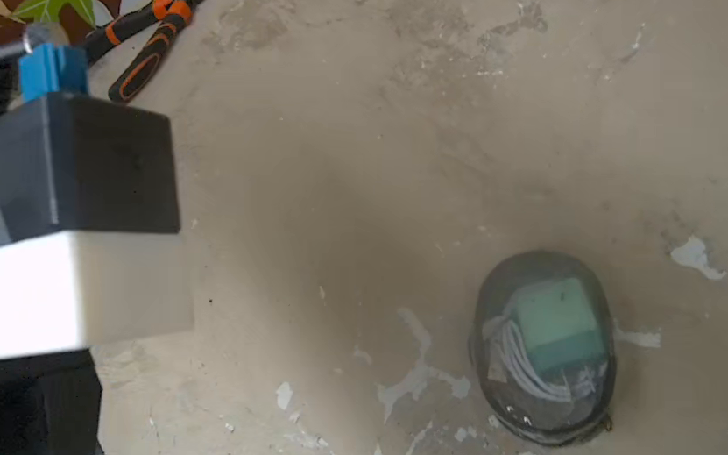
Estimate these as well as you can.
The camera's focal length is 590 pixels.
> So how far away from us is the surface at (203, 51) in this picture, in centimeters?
57.6 cm.
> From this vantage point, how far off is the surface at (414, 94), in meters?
0.491 m.
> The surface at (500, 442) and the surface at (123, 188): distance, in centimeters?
30.0 cm.
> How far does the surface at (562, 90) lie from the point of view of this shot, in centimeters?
46.1 cm.
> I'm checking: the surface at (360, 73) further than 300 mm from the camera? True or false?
True.
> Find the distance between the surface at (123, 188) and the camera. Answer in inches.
4.4 in.
